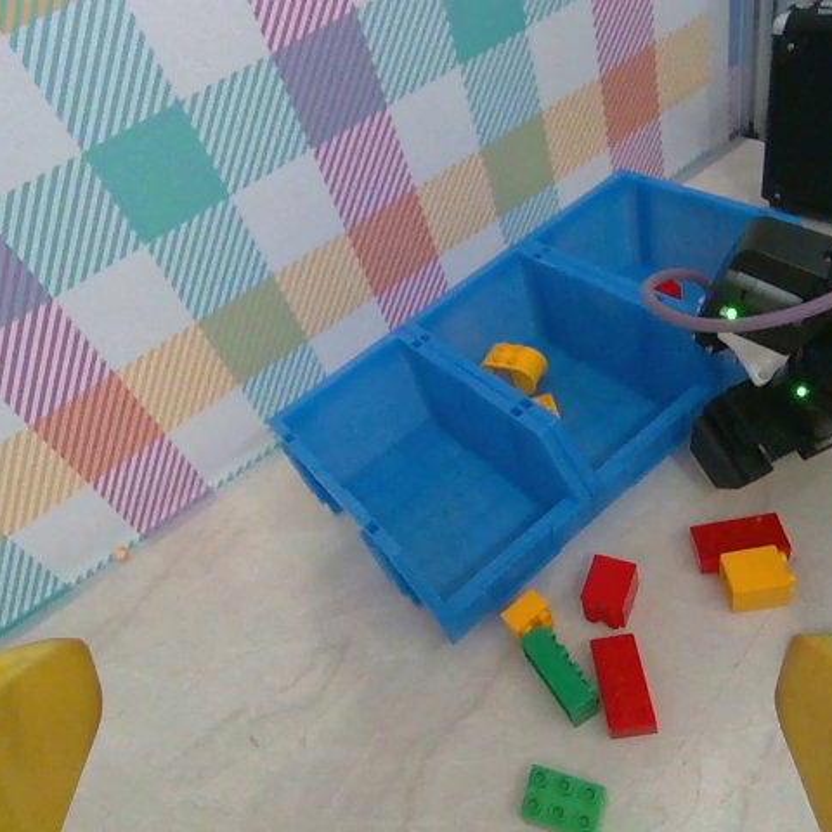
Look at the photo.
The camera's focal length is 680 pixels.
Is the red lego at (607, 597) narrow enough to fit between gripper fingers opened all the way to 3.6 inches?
yes
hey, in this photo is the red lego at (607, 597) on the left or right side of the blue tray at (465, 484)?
right
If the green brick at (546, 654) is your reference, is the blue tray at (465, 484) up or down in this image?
up
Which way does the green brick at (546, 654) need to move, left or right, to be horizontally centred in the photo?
left
